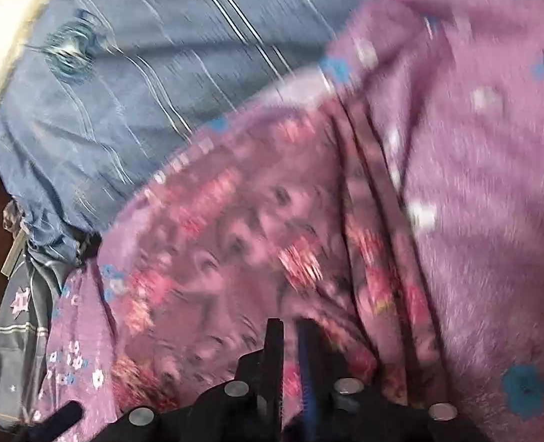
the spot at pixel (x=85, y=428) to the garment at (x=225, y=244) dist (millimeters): 285
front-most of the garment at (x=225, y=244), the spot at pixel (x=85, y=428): garment at (x=225, y=244)
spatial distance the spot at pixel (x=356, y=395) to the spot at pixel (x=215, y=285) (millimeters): 106
